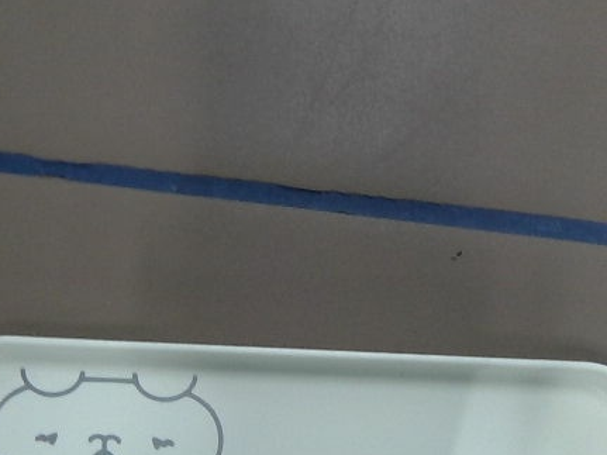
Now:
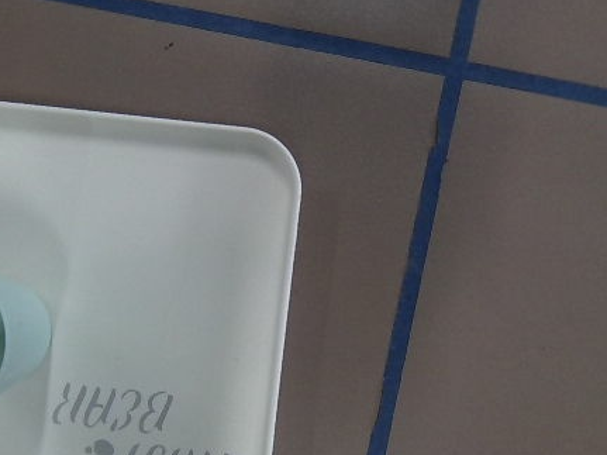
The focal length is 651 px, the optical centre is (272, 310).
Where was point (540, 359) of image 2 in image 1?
out of view
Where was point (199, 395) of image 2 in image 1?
out of view
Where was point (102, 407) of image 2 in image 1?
out of view
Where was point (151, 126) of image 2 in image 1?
[448, 361]
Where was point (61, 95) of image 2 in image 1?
[324, 326]
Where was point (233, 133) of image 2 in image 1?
[557, 365]
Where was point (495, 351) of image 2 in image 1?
out of view
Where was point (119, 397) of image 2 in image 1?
out of view
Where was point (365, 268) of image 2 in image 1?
out of view
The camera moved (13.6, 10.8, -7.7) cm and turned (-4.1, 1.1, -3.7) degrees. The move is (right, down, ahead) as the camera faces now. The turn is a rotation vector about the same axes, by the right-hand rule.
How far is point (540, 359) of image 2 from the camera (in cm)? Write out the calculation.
Match in image 1: out of view, so can't triangulate
Depth by eye ≈ 36.2 cm
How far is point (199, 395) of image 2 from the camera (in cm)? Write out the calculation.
Match in image 1: out of view, so can't triangulate
Depth by eye ≈ 36.4 cm
